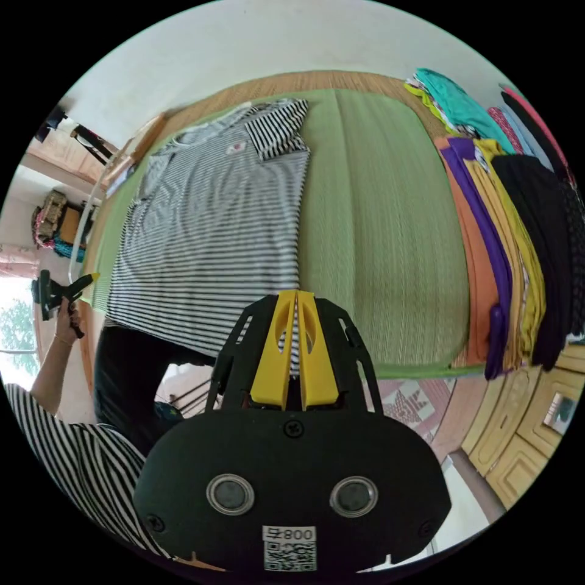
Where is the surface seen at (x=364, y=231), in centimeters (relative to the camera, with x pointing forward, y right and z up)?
(23.1, 10.5, 9.5)

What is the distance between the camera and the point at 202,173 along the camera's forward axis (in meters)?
0.311

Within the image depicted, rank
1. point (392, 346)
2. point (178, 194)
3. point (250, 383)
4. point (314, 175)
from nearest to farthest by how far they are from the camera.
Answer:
point (250, 383) < point (392, 346) < point (314, 175) < point (178, 194)

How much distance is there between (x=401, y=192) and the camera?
22.1 cm

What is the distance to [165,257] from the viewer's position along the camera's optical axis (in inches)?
11.82

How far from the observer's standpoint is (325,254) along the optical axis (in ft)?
0.790

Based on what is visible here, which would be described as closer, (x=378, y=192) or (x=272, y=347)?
(x=272, y=347)

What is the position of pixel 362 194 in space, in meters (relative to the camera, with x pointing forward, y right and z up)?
(0.235, 0.111, 0.163)

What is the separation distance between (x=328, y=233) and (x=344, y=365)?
0.215m

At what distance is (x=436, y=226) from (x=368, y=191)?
0.128 metres

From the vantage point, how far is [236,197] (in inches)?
11.00

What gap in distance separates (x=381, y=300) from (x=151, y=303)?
1.443 feet

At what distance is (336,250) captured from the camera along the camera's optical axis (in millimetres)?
238

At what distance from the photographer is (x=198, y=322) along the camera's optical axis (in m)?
0.267

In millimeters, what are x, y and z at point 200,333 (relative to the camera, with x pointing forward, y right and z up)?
(265, -161, -65)

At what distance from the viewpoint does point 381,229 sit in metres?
0.227

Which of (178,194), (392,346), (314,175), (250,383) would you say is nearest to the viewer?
(250,383)

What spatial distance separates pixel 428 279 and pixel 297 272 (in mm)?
198

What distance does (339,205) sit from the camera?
24.2 centimetres

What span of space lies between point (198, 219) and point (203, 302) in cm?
17.1

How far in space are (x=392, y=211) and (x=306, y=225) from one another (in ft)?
0.463

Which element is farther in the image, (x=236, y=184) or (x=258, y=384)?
(x=236, y=184)

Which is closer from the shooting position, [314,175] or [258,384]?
[258,384]
